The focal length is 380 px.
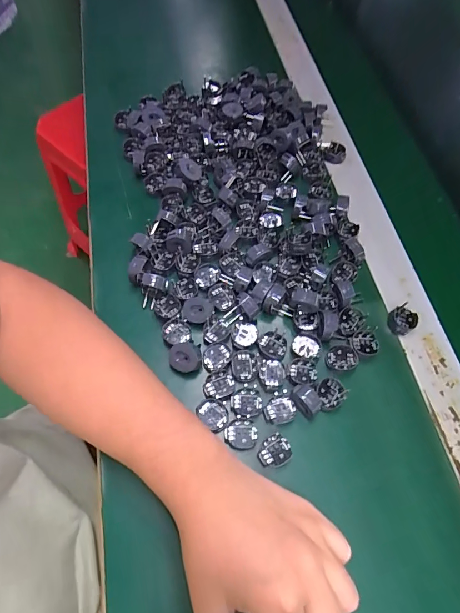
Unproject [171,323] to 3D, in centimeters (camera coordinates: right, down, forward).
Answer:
(-5.7, 1.7, 37.3)

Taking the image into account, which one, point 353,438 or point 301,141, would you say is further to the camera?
point 301,141

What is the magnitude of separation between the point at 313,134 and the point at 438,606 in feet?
1.555

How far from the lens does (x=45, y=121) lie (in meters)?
0.828

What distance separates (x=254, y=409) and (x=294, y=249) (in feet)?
0.553

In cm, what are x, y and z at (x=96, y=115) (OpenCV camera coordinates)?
(-25.6, -36.8, 73.5)

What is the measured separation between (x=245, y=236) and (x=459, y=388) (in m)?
0.260

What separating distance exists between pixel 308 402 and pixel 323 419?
2.3 centimetres

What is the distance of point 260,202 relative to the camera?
434 millimetres

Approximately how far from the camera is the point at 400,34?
3.230ft

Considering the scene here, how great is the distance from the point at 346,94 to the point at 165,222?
0.925 meters

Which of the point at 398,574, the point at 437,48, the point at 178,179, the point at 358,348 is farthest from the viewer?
the point at 437,48

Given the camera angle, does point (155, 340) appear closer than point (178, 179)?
Yes

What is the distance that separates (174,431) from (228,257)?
0.197 meters

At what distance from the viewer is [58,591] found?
305 mm

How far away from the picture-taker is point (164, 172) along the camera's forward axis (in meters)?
0.459

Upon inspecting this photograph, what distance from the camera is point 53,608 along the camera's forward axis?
29.6 centimetres

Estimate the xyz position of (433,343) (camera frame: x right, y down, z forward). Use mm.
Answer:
(202, 37, 379)

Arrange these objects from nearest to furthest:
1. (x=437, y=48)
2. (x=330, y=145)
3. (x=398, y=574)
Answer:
(x=398, y=574)
(x=330, y=145)
(x=437, y=48)

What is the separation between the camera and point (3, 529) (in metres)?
0.279

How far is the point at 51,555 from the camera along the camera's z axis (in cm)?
31.1

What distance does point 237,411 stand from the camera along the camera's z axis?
0.338 metres

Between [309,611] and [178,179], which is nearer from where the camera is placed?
[309,611]
